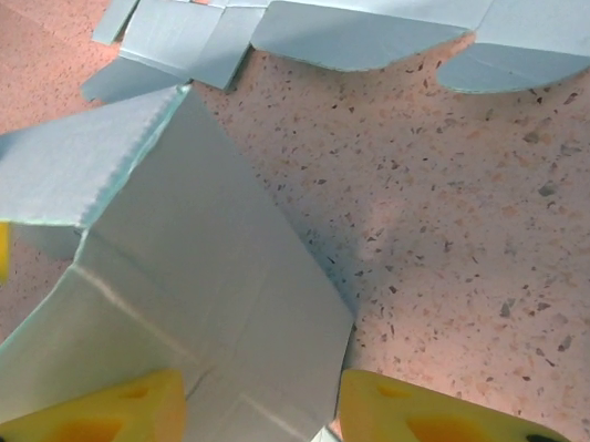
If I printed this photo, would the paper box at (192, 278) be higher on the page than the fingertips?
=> yes
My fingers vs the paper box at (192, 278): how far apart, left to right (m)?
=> left: 0.014
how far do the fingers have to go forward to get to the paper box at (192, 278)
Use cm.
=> 0.9
